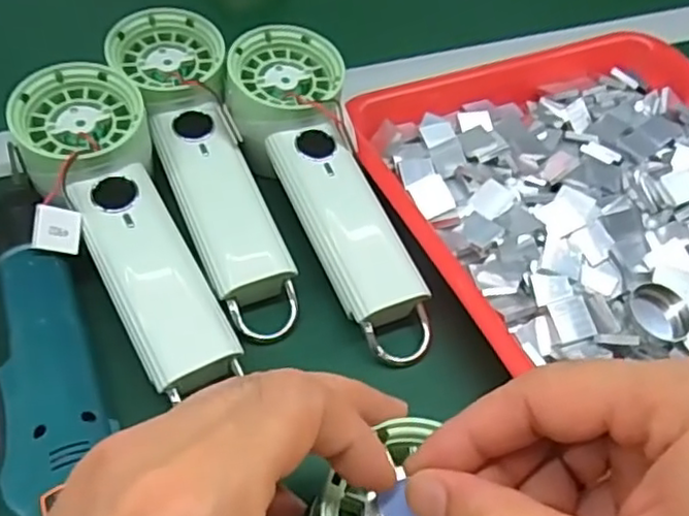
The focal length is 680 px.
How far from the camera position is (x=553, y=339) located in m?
0.318

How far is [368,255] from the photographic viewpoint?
1.066 feet

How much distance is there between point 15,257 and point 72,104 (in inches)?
3.34

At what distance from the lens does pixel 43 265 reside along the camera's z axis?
30.5 cm

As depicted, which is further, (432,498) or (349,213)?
(349,213)

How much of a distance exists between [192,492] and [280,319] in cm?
17.8

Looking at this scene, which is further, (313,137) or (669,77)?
(669,77)

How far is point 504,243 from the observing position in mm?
347

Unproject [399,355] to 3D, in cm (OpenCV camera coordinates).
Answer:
(2.6, 4.7, 32.5)

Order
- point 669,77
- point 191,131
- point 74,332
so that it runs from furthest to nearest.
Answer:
1. point 669,77
2. point 191,131
3. point 74,332

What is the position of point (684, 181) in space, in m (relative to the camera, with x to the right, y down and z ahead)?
(0.196, -0.044, 0.391)

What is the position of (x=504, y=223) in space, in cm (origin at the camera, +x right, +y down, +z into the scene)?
(8.5, -1.8, 35.8)

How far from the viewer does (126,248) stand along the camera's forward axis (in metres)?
0.311

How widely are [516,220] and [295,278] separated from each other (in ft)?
0.400

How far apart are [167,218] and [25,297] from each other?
0.073 meters

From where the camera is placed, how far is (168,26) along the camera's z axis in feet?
1.256

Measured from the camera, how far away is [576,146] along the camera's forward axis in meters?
0.409

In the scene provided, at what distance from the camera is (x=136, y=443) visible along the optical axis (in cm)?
17.1

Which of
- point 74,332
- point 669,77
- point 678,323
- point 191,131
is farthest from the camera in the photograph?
point 669,77

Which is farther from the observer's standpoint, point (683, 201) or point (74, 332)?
point (683, 201)

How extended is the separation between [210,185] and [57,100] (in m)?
0.089

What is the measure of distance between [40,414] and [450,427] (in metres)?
0.160

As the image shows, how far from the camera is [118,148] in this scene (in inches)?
12.93
